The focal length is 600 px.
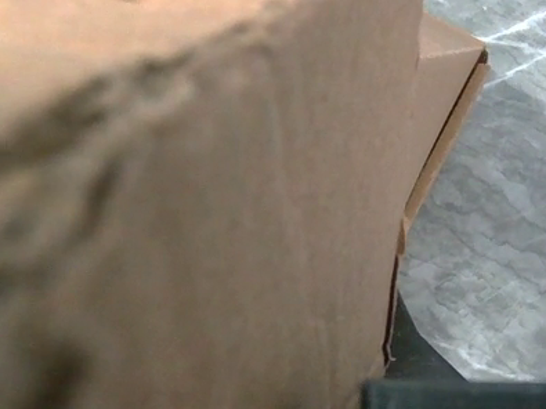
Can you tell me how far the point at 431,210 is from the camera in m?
0.267

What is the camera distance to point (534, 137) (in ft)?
0.879

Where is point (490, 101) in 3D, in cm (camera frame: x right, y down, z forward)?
(10.4, -5.0, 27.5)

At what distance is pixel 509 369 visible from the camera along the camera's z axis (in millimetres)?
245

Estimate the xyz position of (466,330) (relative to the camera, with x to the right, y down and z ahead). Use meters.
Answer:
(0.085, 0.056, 0.252)

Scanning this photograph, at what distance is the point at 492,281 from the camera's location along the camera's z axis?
25.5cm

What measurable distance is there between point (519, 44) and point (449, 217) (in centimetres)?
9.5

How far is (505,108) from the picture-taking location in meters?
0.273

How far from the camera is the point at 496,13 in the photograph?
0.938 ft

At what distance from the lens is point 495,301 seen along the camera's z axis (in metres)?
0.253

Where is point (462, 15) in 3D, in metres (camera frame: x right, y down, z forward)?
(0.093, -0.094, 0.287)

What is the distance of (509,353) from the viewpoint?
24.7 cm

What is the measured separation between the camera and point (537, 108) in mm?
271
